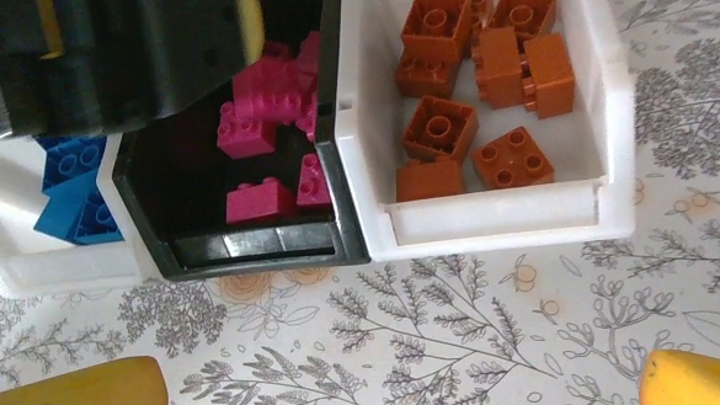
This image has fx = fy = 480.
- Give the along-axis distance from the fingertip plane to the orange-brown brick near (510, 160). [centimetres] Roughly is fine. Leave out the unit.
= 16
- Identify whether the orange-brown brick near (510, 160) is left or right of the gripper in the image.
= right
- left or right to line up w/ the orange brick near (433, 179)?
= right
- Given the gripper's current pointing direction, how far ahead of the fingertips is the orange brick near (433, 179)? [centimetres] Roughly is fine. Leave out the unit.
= 15
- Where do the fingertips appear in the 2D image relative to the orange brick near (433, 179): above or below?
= below
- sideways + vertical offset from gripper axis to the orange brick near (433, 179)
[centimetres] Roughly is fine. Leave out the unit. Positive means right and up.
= [2, -2]
